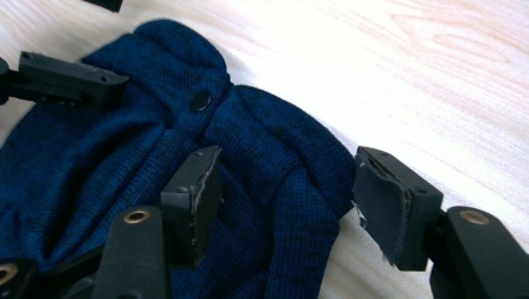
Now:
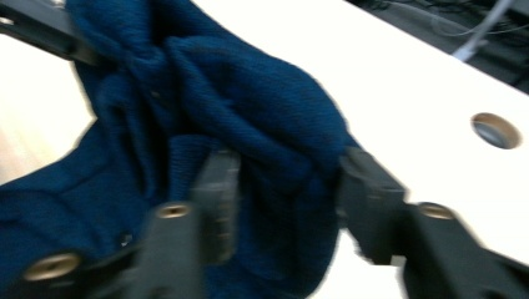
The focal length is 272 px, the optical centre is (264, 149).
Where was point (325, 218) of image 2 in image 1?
moved
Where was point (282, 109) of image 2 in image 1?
moved
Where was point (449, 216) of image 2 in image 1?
on the gripper
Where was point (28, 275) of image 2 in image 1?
on the gripper
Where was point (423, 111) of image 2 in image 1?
out of view
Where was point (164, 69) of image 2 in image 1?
moved
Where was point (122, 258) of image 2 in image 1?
on the gripper
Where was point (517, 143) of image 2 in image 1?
out of view
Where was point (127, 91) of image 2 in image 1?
moved
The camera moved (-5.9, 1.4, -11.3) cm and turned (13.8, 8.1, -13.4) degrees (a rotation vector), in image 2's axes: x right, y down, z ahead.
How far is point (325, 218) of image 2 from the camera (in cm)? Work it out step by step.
In image 1: it moved, so can't triangulate
Estimated depth ~ 10.1 cm
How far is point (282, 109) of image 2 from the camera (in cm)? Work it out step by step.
In image 1: it moved, so can't triangulate
Estimated depth ~ 8.7 cm
